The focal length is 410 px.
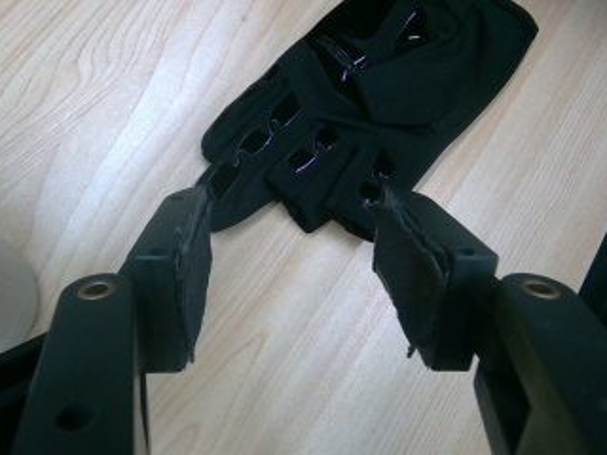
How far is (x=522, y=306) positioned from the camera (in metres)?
0.07

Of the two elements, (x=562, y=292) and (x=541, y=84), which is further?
(x=541, y=84)

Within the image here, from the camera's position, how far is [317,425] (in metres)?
0.18

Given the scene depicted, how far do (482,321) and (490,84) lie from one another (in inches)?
7.95

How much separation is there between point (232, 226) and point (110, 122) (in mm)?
82

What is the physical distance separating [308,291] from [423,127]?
0.10 meters

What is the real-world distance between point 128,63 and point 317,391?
18.9 cm

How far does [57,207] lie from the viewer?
0.18 metres

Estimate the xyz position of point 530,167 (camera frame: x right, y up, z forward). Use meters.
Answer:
(0.127, 0.034, 0.243)

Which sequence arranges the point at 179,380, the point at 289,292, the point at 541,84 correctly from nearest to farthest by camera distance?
1. the point at 179,380
2. the point at 289,292
3. the point at 541,84

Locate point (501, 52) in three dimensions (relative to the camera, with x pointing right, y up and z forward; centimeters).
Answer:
(11.4, 10.2, 24.7)

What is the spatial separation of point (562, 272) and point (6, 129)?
292mm

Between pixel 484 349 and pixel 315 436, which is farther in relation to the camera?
pixel 315 436

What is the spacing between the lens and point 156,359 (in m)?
0.08

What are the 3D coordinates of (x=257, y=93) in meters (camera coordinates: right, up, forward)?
(-0.024, 0.067, 0.204)

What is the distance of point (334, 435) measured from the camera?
0.601ft

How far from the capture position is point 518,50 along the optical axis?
0.829ft

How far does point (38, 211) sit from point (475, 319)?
0.18m

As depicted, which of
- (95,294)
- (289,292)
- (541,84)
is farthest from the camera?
(541,84)

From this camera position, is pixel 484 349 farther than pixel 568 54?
No

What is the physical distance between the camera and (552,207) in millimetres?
239

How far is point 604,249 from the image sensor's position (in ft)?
0.89

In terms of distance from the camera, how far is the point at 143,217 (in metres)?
0.19
